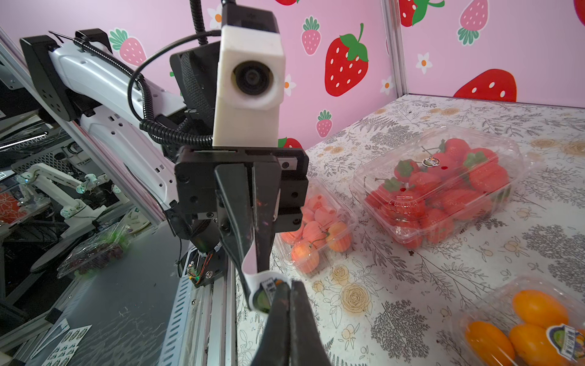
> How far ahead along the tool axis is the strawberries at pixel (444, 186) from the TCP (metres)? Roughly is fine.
0.19
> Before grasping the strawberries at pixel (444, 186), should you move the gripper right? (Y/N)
Y
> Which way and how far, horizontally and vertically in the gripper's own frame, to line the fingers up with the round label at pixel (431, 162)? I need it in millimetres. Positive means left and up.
[-209, -27]
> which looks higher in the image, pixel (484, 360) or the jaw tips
the jaw tips
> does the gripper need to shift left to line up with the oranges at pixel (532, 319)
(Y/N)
N
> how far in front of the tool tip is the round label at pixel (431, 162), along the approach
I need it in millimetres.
221
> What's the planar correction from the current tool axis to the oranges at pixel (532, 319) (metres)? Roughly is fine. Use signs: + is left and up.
[-0.22, -0.10]
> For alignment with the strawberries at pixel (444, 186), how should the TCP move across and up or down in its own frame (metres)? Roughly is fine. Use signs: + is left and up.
[-0.22, -0.05]
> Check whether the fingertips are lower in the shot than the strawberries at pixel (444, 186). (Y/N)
Y
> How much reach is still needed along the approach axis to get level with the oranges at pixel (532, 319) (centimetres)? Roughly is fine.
5
